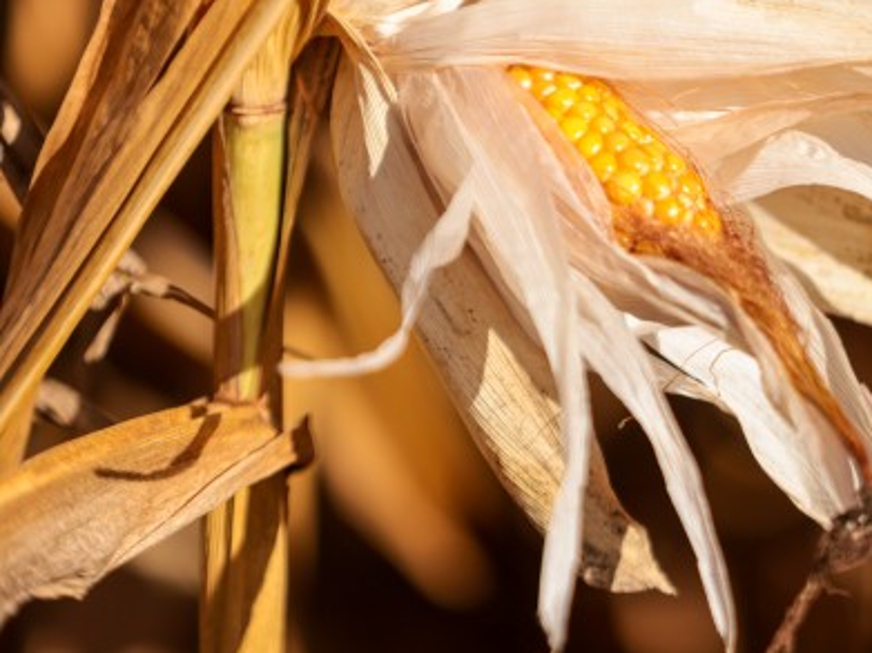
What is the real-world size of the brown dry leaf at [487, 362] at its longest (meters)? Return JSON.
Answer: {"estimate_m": 0.16}
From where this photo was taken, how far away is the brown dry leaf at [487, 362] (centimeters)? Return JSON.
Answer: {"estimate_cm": 67}
